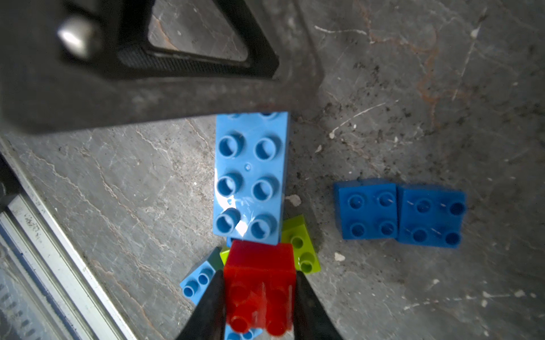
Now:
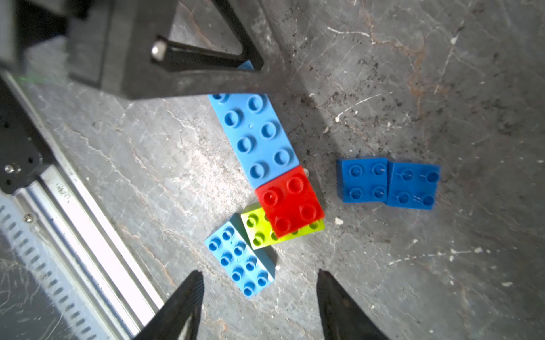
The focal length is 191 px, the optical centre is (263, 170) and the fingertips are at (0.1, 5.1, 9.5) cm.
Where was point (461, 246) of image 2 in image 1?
[496, 289]
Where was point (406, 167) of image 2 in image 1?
[420, 196]
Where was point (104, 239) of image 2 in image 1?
[75, 275]
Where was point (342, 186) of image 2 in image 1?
[340, 217]
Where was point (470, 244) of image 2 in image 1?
[509, 287]
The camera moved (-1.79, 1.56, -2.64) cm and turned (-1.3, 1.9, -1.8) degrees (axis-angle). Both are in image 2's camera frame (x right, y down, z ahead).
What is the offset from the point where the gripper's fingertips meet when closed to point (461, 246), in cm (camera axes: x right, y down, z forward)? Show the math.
Same point in image 1: (496, 289)
Lens distortion: small
With the camera's turn undone = (496, 289) rotated by (1.3, -1.9, 1.8) degrees = (474, 285)
Disparity in y = 285 - 246 = 39 px
Pixels from centre = 285 - 170 = 115 px
Depth = (focal length × move down - pixels from centre × move ahead) / disparity = (191 × 1.56 - 115 × (-2.64)) / 39 = (297.96 - (-303.6)) / 39 = 601.56 / 39 = 15.4 cm
Right of the camera ≈ 16.0 cm
Down from the camera ≈ 5.7 cm
Offset = (right, down, depth) - fingertips = (16.0, 5.7, 15.4) - (0.1, 5.1, 9.5) = (15.9, 0.6, 5.9) cm
Would the fingertips close on that exact spot? no
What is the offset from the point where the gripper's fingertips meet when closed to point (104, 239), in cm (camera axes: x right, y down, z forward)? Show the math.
Same point in image 1: (75, 275)
Lens distortion: small
With the camera's turn undone = (75, 275) rotated by (1.3, -1.9, 1.8) degrees = (61, 267)
Disparity in x = 61 - 104 = -43 px
Pixels from centre = 61 - 263 = -202 px
Depth = (focal length × move right - pixels from centre × move ahead) / disparity = (191 × (-1.79) - (-202) × (-2.64)) / (-43) = (-341.89 - 533.28) / (-43) = -875.17 / (-43) = 20.4 cm
Right of the camera ≈ -17.0 cm
Down from the camera ≈ 6.8 cm
Offset = (right, down, depth) - fingertips = (-17.0, 6.8, 20.4) - (0.1, 5.1, 9.5) = (-17.1, 1.7, 10.9) cm
Would the fingertips close on that exact spot? no
